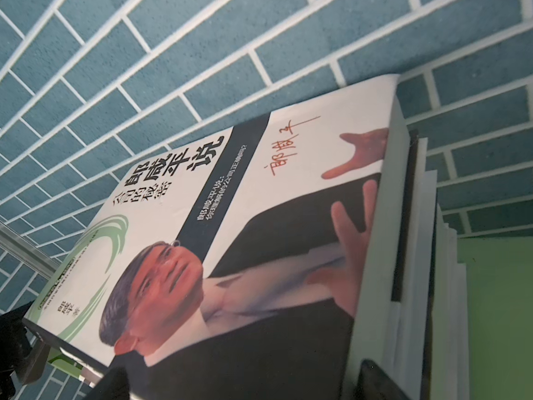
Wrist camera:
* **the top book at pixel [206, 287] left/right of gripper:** Left.
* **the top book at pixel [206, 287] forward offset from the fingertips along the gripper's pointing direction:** 53 millimetres.
